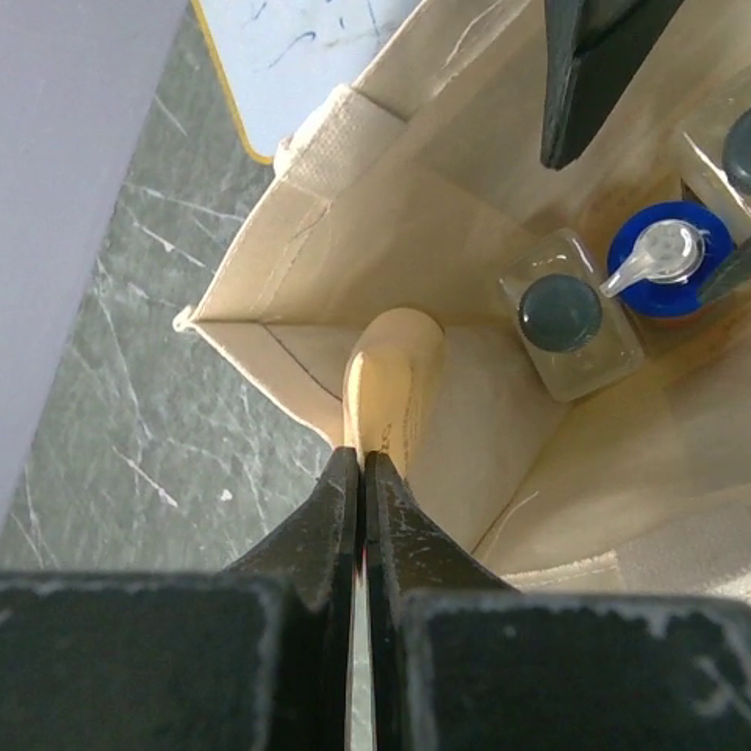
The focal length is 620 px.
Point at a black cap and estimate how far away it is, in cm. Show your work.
Pixel: (560, 313)
Edges: (518, 313), (601, 313)
Size in pixels = 601 - 518 = 83 px
Actual size ~ 3.5 cm
Depth = focal length * actual size / size in pixels = 620 * 3.5 / 83 = 26.1 cm
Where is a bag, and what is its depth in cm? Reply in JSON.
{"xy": [720, 462], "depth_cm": 20.8}
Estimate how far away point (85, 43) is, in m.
0.535
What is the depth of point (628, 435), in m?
0.285
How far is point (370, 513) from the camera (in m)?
0.101
